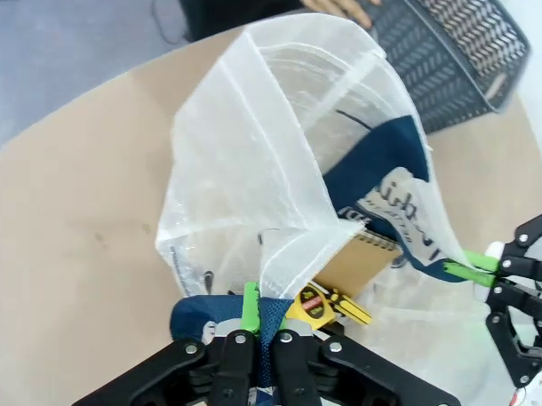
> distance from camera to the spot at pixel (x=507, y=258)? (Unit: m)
The spot at pixel (x=507, y=258) sits about 0.15 meters away.
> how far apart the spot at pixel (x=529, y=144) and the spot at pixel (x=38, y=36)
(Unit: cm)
It comes to 186 centimeters.
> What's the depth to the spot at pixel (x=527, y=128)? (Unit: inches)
I'd estimate 22 inches.
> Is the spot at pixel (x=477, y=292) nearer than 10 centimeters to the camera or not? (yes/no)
No.
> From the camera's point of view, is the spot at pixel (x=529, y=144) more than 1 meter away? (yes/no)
No.
